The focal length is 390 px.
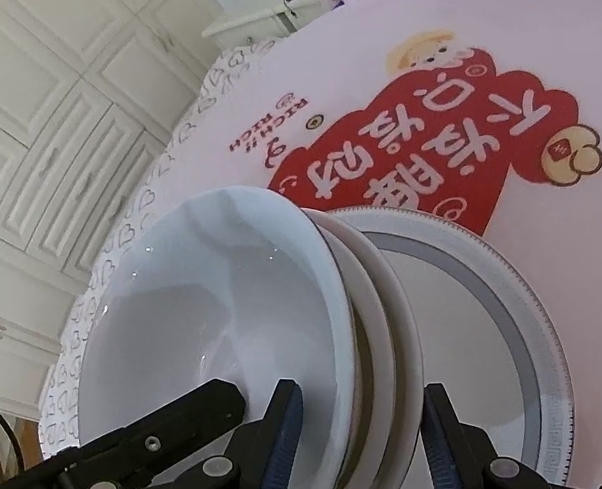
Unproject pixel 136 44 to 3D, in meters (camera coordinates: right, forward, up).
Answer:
(-0.800, 1.574, 0.956)

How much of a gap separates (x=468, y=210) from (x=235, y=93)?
1.075 feet

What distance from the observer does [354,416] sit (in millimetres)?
80

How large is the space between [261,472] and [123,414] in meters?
0.086

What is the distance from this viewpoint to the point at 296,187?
29.4 centimetres

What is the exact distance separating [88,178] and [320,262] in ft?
5.946

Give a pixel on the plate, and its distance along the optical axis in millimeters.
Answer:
(500, 332), 137 millimeters

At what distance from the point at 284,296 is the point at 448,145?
0.546ft

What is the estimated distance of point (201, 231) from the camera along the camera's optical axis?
133mm

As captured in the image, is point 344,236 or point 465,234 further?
point 465,234

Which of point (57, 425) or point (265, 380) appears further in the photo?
point (57, 425)

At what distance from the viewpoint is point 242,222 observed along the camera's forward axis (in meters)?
0.125

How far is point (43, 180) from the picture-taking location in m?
1.435

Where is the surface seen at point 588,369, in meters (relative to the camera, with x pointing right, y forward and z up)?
(0.126, 0.133, -0.053)

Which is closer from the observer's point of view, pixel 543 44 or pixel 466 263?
pixel 466 263

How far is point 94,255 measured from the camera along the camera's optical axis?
5.503 ft

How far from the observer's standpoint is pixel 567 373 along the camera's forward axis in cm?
10.9

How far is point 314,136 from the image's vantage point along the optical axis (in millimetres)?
314
